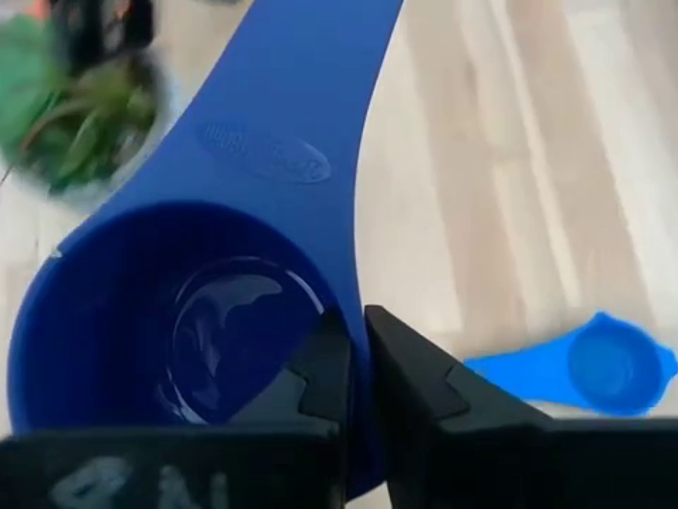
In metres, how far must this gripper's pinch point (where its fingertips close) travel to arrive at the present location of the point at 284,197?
0.039

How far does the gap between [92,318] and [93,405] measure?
0.067ft

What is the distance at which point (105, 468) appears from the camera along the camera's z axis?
33mm

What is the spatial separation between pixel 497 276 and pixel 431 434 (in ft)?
1.079

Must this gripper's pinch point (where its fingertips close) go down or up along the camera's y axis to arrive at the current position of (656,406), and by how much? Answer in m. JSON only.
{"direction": "down", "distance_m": 0.093}

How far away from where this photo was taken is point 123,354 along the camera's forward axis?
4.46 inches

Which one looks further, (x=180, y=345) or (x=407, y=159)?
(x=407, y=159)

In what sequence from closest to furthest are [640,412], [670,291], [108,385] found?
[108,385], [640,412], [670,291]

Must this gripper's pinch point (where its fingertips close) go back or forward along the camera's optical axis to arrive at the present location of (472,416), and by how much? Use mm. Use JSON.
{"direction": "back", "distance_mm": 49}

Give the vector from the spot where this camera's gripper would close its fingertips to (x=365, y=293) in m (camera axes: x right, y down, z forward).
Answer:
(0.015, 0.013, 0.271)

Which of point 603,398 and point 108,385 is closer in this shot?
point 108,385

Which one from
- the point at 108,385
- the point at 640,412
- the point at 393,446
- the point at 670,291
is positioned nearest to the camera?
the point at 393,446

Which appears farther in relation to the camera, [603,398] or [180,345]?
[603,398]

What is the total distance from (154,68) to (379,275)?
0.228 meters

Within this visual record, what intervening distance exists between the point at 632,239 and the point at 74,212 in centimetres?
49.2

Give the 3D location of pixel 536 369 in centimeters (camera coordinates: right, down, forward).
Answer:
(13.9, 8.1, 32.4)

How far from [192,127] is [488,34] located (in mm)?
405

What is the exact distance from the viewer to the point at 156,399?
0.118 metres

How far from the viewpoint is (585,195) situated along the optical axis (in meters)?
0.378

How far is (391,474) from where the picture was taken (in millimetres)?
84

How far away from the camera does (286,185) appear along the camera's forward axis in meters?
0.092

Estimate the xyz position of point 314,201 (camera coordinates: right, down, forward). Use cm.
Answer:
(-0.5, -1.1, 9.2)

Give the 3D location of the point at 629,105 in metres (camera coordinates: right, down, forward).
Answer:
(0.245, -0.126, 0.390)

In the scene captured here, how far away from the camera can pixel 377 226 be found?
0.391 metres

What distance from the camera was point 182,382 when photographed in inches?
4.79

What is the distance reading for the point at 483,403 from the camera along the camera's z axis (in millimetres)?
65

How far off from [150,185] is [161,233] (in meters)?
0.015
